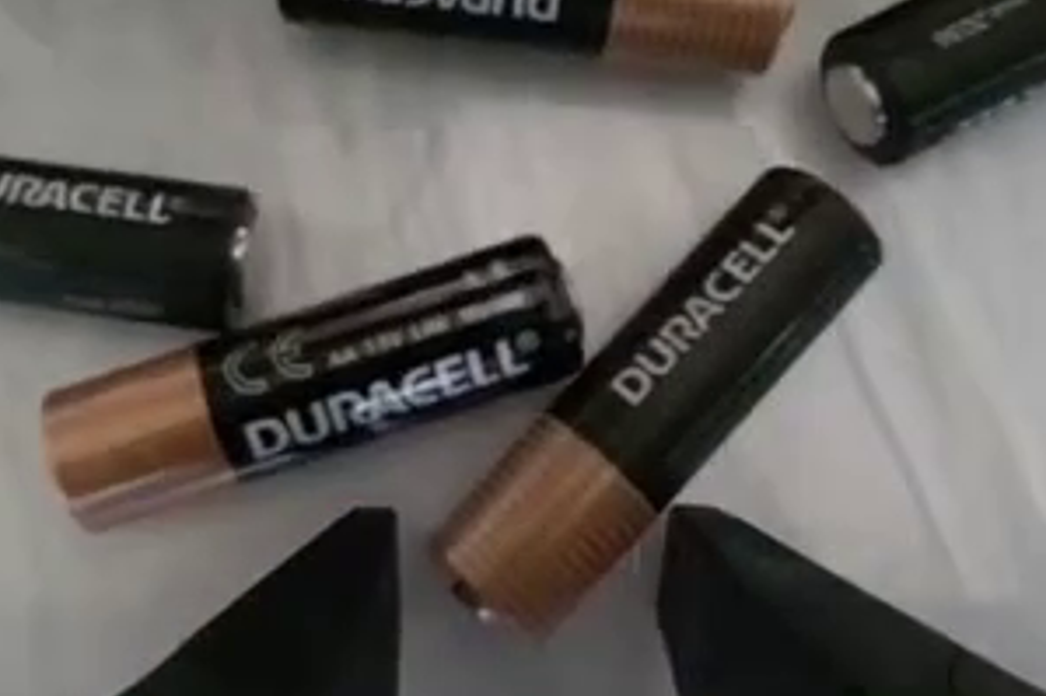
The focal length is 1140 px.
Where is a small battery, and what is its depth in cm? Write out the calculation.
Location: (449, 341)
Endpoints: (55, 467), (571, 299)
Apparent span = √((571 − 55)² + (467 − 299)²) = 543 px
Physical span ≈ 4.4 cm
Depth = focal length × physical span / apparent span = 1140 × 4.4 / 543 = 9.2 cm
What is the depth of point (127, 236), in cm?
9.4
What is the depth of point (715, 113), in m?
0.11
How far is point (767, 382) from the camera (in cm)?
9.7
